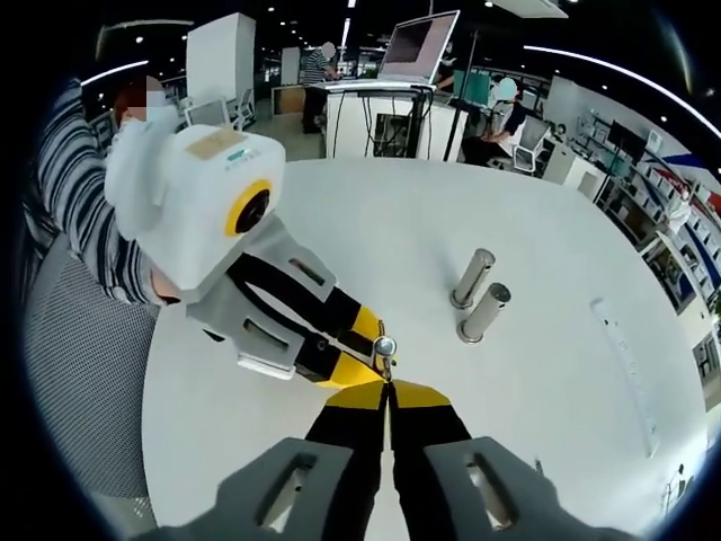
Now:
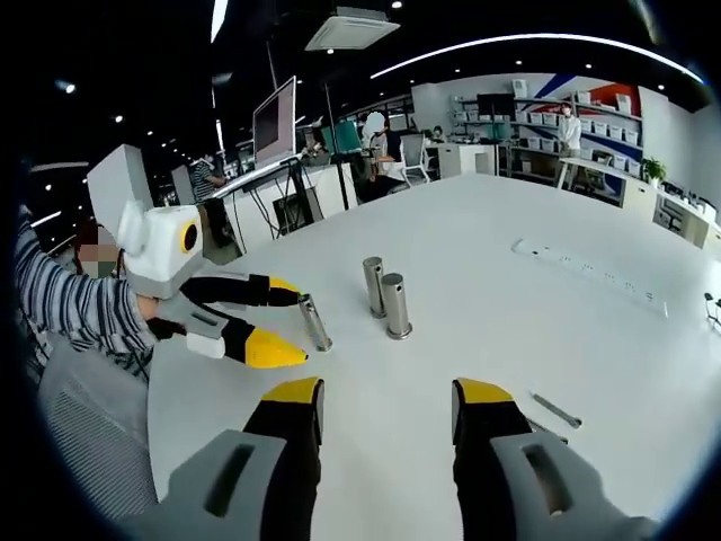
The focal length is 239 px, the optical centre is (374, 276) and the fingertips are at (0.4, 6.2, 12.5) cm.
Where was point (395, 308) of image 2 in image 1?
[484, 318]
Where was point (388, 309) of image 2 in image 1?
[474, 310]
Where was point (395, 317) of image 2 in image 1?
[477, 325]
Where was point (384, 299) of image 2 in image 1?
[476, 299]
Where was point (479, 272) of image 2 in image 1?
[557, 312]
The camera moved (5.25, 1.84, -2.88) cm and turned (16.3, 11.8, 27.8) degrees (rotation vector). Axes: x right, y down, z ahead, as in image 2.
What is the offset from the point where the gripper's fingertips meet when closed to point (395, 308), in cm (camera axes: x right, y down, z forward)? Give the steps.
Same point in image 1: (484, 318)
Lens distortion: too large to triangulate
Estimated depth ≈ 21.0 cm
Right of the camera = (x - centre x) × depth / focal length = (395 - 374) × 21.0 / 239 = 1.8 cm
Down from the camera = (y - centre y) × depth / focal length = (308 - 276) × 21.0 / 239 = 2.8 cm
Offset = (right, down, depth) - fingertips = (1.8, 2.8, 21.0) - (0.4, 6.2, 12.5) = (1.4, -3.4, 8.5) cm
Between the fingers? no
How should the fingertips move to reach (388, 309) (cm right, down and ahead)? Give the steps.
Same point in image 1: (474, 310)
Lens distortion: too large to triangulate
Estimated depth ≈ 21.5 cm
Right of the camera = (x - centre x) × depth / focal length = (388 - 374) × 21.5 / 239 = 1.3 cm
Down from the camera = (y - centre y) × depth / focal length = (309 - 276) × 21.5 / 239 = 3.0 cm
Offset = (right, down, depth) - fingertips = (1.3, 3.0, 21.5) - (0.4, 6.2, 12.5) = (0.9, -3.2, 9.0) cm
Between the fingers? no
